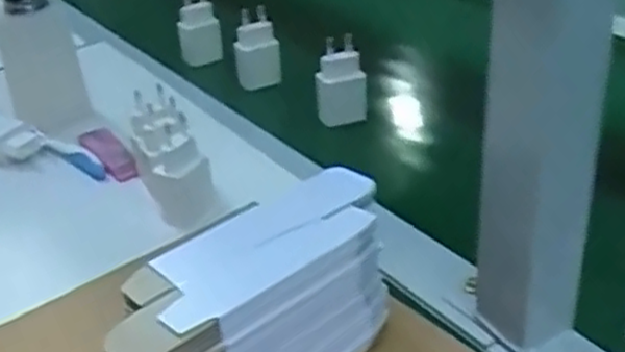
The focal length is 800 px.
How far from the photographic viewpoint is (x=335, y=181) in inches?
18.64

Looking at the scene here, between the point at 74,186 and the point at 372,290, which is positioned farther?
the point at 74,186

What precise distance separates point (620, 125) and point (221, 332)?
1.571ft

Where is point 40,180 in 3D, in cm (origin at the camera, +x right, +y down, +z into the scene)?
(-22.9, 0.4, 66.9)

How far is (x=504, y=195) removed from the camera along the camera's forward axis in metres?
0.43

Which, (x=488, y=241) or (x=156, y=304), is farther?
(x=488, y=241)

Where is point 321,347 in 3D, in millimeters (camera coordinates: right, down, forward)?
(5, 90, 424)

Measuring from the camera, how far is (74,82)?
878mm

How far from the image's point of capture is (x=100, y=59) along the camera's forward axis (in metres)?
0.94

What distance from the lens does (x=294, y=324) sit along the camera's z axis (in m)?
0.41

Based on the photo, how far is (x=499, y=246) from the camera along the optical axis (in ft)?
1.45

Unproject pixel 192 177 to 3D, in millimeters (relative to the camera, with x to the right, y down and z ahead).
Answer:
(-87, 1, 580)

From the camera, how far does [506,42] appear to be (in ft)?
1.27

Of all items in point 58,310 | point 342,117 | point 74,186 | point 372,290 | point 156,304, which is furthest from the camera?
point 342,117

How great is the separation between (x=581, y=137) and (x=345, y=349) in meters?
0.17

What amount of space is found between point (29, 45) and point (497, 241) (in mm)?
526

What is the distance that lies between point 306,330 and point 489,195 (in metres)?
0.12

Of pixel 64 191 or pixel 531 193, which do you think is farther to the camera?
pixel 64 191

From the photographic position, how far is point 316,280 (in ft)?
1.34

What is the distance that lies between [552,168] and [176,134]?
26.8cm

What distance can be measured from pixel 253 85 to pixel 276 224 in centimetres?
39.6

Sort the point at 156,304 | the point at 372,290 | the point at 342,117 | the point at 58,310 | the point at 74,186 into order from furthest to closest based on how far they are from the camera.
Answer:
the point at 342,117, the point at 74,186, the point at 58,310, the point at 372,290, the point at 156,304

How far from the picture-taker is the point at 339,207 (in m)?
0.45
